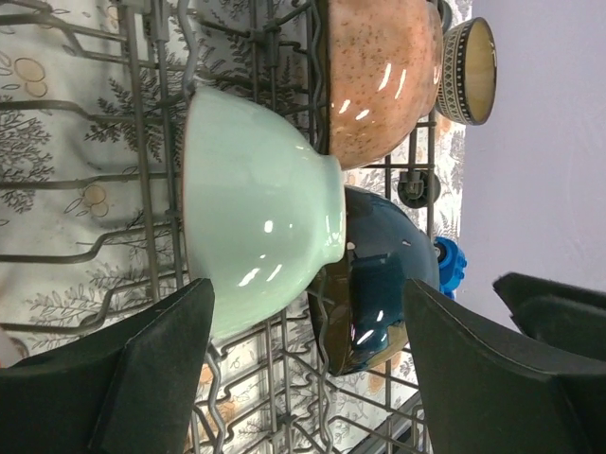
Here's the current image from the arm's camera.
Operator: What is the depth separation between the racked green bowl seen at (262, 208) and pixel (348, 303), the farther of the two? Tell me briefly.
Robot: The range offset of pixel (348, 303) beyond the racked green bowl seen at (262, 208) is 2.0in.
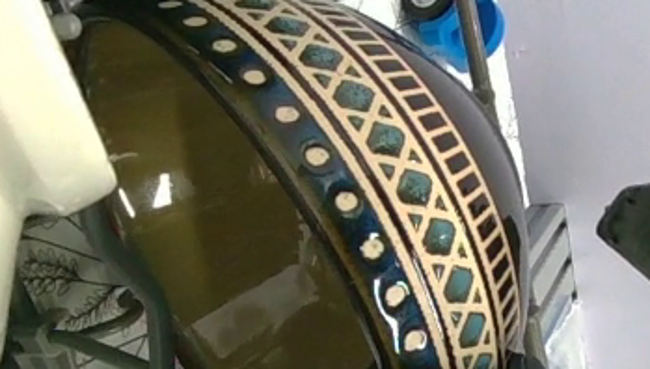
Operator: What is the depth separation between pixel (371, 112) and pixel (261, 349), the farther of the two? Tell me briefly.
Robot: The range offset of pixel (261, 349) beyond pixel (371, 112) is 2.1in.
